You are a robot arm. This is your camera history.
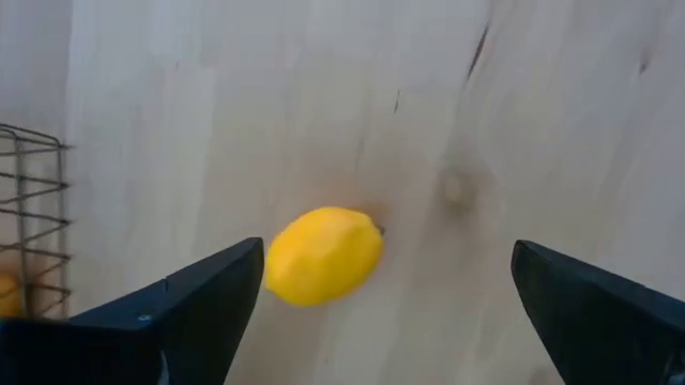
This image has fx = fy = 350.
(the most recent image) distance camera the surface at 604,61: Looks like 187 millimetres.
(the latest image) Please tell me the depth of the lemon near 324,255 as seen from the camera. Roughly 177 millimetres.
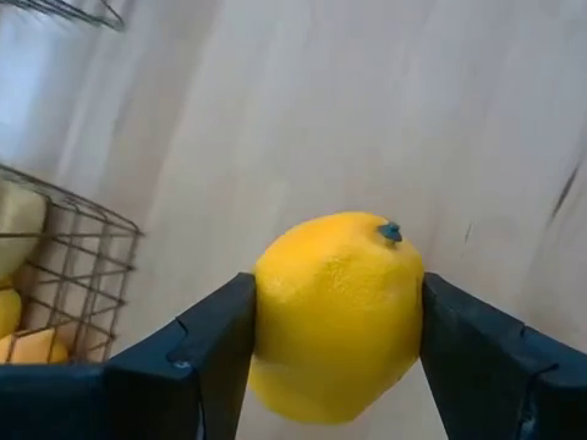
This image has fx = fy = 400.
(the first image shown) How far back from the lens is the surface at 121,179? Roughly 220 millimetres from the viewpoint.
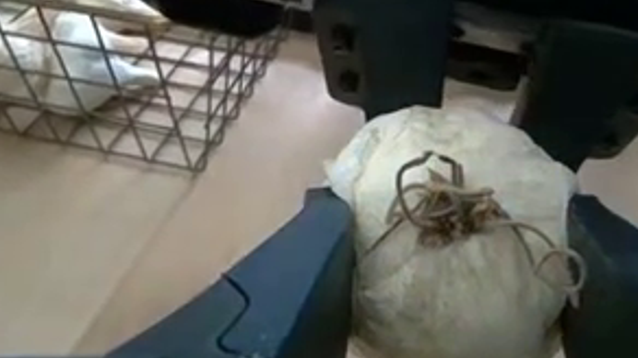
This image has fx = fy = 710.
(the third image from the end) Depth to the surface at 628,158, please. I'd say 196 millimetres.
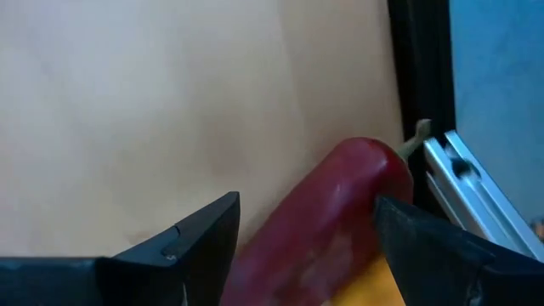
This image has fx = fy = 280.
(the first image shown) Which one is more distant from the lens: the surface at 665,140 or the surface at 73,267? The surface at 73,267 sits farther back.
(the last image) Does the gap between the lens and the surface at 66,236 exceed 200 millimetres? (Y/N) N
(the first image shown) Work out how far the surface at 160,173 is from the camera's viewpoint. I'd say 217 millimetres.
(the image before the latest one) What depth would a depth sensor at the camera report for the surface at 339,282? It's roughly 87 millimetres from the lens.
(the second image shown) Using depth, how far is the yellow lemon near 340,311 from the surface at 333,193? Somewhere around 150 millimetres.
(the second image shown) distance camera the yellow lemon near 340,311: Approximately 92 millimetres.
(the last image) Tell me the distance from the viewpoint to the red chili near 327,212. 115 millimetres or so.
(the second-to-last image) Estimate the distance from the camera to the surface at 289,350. Depth: 66 millimetres.
